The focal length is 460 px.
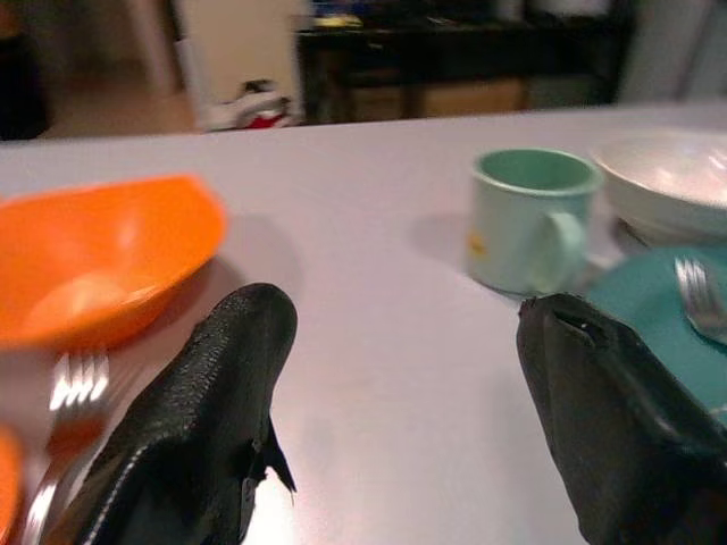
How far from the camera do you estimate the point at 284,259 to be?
376 mm

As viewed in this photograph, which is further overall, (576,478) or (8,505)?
(8,505)

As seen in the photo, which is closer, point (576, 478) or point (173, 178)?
point (576, 478)

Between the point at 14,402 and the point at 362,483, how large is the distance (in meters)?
0.187

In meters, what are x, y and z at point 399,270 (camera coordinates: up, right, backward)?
(0.003, 0.022, -0.359)

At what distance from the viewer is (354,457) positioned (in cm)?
23.2

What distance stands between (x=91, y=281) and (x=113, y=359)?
8.5 cm

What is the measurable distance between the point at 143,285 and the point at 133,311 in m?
0.084

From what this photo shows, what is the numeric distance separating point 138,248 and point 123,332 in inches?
3.75

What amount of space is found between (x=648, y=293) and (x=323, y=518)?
0.238 meters

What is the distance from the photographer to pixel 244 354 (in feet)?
0.236

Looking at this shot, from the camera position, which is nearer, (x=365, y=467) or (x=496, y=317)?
(x=365, y=467)

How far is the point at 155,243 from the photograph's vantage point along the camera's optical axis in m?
0.339

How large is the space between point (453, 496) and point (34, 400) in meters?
0.222

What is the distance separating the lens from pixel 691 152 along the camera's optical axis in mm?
403

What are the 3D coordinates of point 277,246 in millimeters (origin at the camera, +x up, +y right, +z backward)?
(23, -78, -390)

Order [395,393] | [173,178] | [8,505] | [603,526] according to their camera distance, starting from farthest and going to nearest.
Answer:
[173,178]
[395,393]
[8,505]
[603,526]

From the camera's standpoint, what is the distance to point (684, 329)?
0.916 feet

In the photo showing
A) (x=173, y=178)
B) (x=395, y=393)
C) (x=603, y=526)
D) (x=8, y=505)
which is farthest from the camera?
(x=173, y=178)

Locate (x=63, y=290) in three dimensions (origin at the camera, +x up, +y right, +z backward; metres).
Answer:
(-0.011, -0.220, -0.326)

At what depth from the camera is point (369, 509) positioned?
0.692ft

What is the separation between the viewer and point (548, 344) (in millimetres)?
86

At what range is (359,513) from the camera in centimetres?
20.9
